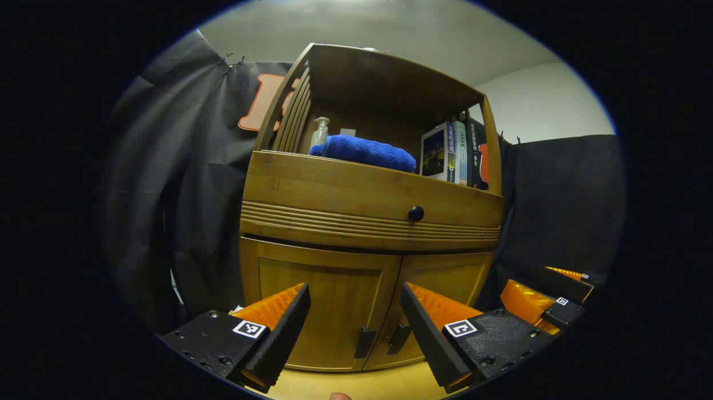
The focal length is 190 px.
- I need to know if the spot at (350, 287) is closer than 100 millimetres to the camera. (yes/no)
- No.
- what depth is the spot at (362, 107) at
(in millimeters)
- It's roughly 607 millimetres from the lens.
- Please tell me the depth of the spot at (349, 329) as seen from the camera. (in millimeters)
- It's about 272 millimetres away.
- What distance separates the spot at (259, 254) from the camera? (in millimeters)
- The depth is 239 millimetres.
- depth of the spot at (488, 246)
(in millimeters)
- It's 310 millimetres away.
